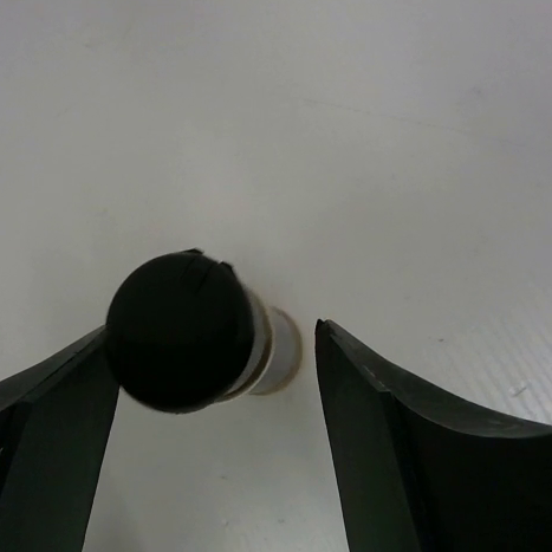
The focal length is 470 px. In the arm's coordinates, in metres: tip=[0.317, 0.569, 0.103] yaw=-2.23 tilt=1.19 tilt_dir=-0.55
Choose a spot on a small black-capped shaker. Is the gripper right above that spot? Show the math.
Small black-capped shaker: at (194, 342)
Where the gripper would land: (218, 332)
Gap right in the image: about 0.005 m (as if seen from straight overhead; perspective puts the point's pixel left of the landing spot)
Gap up in the image: about -0.009 m
Image right, in the arm's axes = (cos(yaw), sin(yaw)) = (cos(-2.23), sin(-2.23)) = (-0.612, -0.790)
Image up, in the arm's axes = (-sin(yaw), cos(yaw)) = (0.790, -0.612)
Move = gap right * image right + gap up * image up = 0.005 * (-0.612, -0.790) + (-0.009) * (0.790, -0.612) = (-0.010, 0.002) m
New position = tip + move = (0.317, 0.569) + (-0.010, 0.002) = (0.307, 0.571) m
Distance to move = sqrt((-0.010)^2 + 0.002^2) = 0.010 m
Lined up (within 0.02 m)? 0.010 < 0.02, so yes
